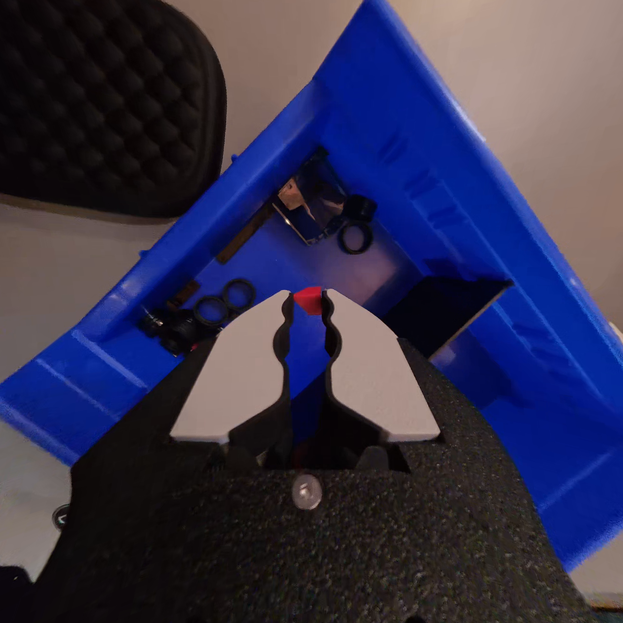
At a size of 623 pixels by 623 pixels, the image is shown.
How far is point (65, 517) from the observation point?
9.15 inches

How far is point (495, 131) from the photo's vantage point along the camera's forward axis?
197 millimetres

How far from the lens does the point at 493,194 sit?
11.1 centimetres

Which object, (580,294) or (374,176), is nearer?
(580,294)

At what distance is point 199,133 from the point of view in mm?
166

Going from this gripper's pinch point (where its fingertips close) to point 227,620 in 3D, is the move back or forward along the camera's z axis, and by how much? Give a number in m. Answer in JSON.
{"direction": "back", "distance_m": 0.108}

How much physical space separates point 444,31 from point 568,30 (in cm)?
9.1

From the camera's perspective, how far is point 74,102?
0.16 m

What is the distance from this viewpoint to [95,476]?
2.17 inches

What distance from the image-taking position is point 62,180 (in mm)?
165

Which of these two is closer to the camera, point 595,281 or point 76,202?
point 76,202

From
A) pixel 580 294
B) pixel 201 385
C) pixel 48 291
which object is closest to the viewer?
pixel 201 385

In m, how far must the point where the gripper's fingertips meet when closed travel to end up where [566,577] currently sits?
0.12

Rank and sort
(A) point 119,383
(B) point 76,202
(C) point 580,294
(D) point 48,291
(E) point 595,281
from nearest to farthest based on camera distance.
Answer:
(C) point 580,294 → (A) point 119,383 → (B) point 76,202 → (D) point 48,291 → (E) point 595,281

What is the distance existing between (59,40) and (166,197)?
97mm

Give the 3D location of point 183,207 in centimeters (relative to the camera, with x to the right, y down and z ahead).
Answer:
(-8.9, -7.2, 18.1)

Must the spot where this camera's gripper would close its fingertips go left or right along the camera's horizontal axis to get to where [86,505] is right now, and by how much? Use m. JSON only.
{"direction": "left", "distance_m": 0.042}

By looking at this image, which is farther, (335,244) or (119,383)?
(335,244)

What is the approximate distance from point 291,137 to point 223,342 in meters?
0.12

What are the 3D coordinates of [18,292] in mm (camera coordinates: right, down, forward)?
(-216, -14, 193)

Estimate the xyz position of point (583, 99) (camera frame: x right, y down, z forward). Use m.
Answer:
(0.206, -0.160, 0.197)

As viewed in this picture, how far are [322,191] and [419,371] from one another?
155 millimetres

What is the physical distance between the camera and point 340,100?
13.5 centimetres

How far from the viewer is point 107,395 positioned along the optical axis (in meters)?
0.14

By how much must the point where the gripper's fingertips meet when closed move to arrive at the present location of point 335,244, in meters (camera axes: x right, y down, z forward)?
(0.020, -0.043, 0.059)

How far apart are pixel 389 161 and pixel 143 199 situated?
156 mm

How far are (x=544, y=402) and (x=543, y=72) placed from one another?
0.824 ft
